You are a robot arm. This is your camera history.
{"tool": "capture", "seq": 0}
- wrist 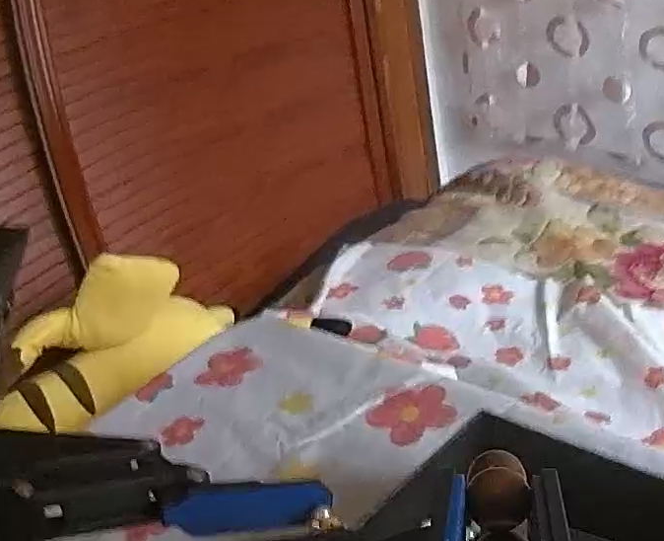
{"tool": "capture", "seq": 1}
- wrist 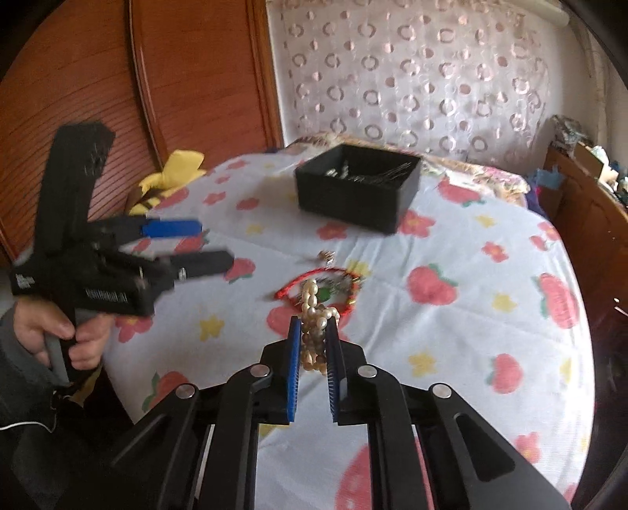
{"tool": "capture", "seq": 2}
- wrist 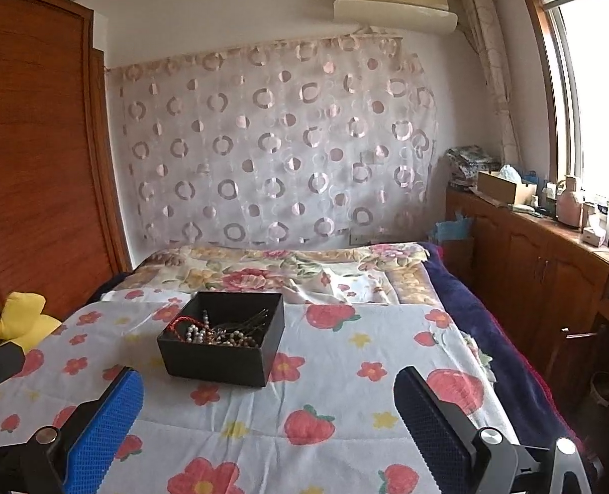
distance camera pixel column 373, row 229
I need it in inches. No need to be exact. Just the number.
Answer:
87
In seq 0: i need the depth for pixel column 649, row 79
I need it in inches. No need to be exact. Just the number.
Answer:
67
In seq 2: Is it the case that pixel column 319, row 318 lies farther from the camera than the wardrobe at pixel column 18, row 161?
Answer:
No.
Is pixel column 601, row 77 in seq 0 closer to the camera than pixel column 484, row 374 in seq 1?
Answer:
No.
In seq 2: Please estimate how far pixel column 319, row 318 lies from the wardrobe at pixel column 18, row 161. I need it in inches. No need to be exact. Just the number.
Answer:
42
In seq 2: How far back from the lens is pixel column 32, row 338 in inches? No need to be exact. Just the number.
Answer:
21
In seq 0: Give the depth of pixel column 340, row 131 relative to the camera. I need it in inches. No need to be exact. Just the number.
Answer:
50
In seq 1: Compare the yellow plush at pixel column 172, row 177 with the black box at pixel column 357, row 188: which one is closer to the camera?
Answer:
black box
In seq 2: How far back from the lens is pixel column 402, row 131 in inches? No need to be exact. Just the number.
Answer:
79
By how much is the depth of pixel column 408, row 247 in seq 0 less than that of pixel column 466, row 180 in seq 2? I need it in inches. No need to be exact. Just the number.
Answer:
31
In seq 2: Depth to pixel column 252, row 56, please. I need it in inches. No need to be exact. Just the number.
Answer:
73
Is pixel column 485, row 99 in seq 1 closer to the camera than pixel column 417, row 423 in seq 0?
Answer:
No.
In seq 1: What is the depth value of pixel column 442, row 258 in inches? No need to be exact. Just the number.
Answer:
9
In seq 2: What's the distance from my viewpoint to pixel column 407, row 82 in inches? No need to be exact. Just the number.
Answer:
74
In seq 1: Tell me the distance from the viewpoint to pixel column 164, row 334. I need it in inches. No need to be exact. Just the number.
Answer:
7
